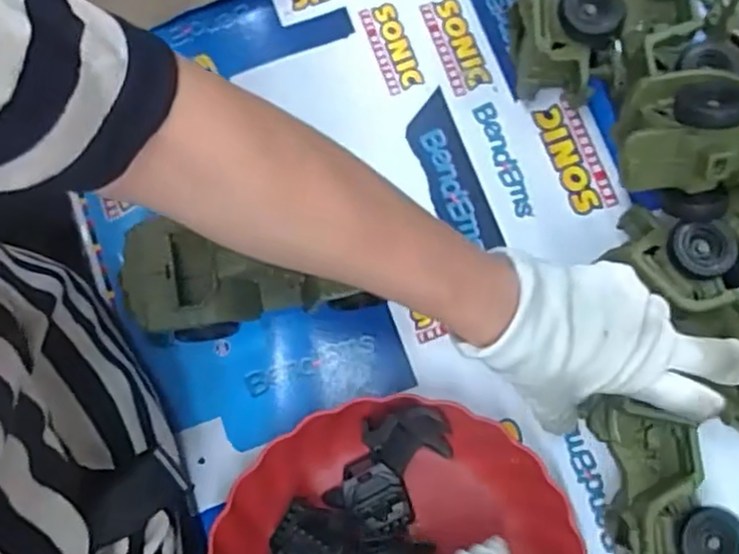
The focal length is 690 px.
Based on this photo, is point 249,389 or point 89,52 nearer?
point 89,52

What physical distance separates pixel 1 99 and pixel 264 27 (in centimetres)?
38.2

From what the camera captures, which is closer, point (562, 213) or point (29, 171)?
point (29, 171)

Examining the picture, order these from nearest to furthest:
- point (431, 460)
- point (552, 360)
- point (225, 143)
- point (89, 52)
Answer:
point (89, 52) < point (225, 143) < point (552, 360) < point (431, 460)

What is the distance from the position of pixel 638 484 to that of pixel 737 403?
0.284 ft

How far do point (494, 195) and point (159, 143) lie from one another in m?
0.32

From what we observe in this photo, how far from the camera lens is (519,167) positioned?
21.54 inches

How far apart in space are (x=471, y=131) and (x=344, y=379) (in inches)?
8.75

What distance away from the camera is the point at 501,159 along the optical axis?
55.0 cm

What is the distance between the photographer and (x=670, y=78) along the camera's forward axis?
44.5 centimetres

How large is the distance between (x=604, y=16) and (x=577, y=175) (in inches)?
4.67

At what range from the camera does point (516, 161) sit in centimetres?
54.8

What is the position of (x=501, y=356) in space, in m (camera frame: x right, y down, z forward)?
(0.074, 0.044, 0.381)

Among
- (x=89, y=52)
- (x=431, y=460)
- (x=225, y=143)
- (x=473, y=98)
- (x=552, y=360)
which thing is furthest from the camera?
(x=473, y=98)

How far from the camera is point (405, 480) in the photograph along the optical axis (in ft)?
1.63

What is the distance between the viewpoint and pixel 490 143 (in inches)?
21.81

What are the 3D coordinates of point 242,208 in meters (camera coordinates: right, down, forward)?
(-0.057, -0.030, 0.315)

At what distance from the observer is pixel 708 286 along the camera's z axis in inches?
17.75

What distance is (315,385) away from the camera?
1.707ft

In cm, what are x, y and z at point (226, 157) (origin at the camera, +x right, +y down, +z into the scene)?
(-6.1, -5.1, 30.1)

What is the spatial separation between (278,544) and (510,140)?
1.147 feet

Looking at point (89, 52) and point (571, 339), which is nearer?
point (89, 52)

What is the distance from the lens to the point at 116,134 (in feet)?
0.97
